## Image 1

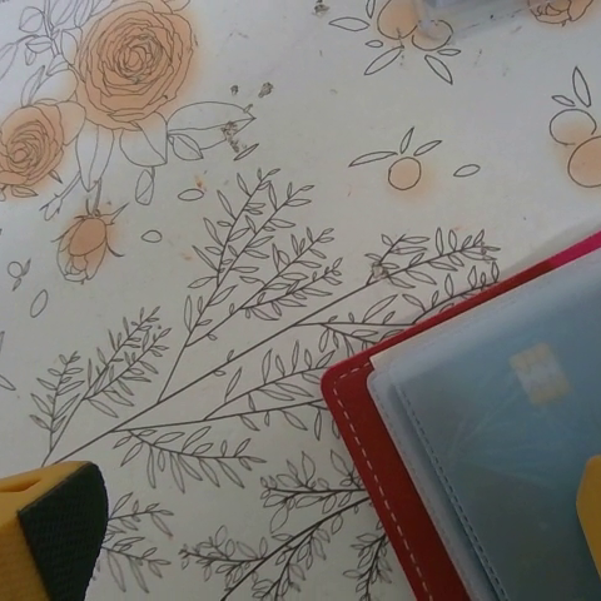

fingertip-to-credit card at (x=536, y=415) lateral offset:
Right 0.040 m.
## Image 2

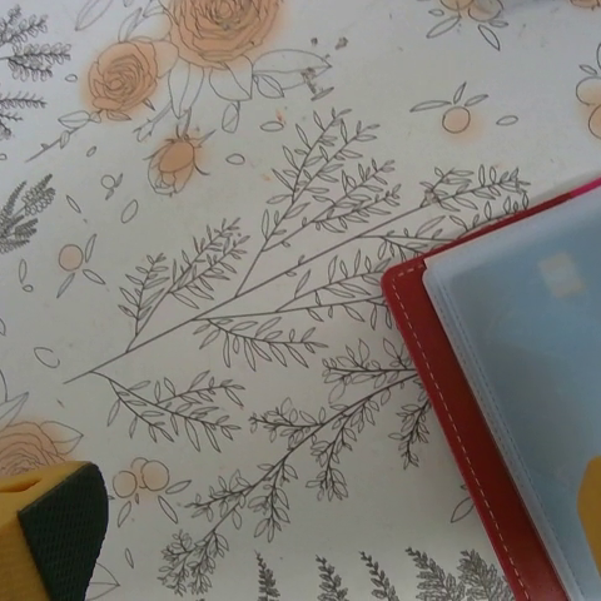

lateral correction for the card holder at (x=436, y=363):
Right.
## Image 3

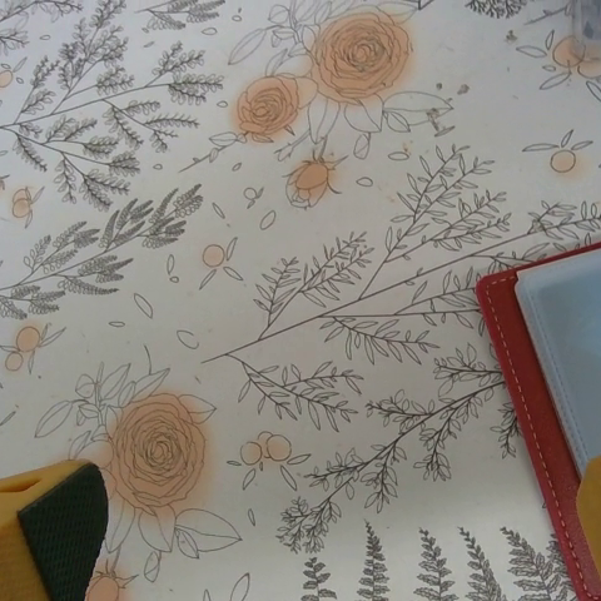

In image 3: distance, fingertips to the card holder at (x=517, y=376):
0.089 m.
